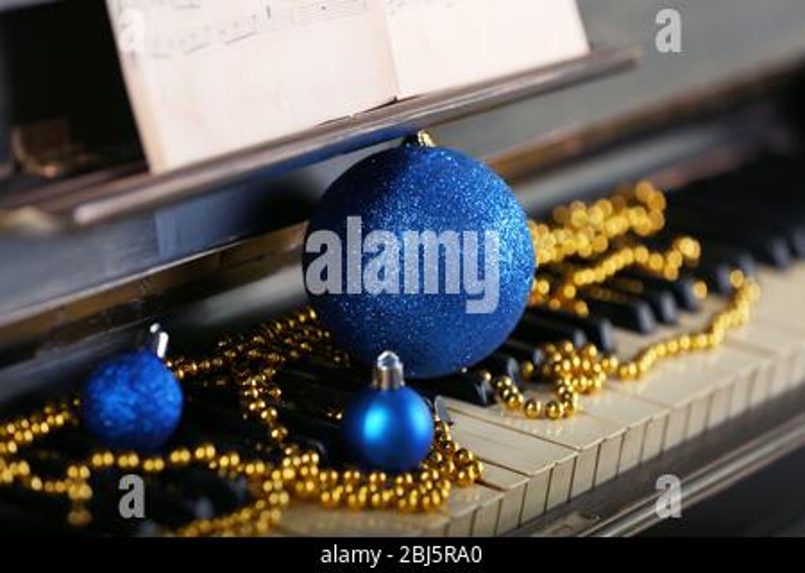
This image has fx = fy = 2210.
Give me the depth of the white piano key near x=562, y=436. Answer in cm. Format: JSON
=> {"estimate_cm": 77.9}
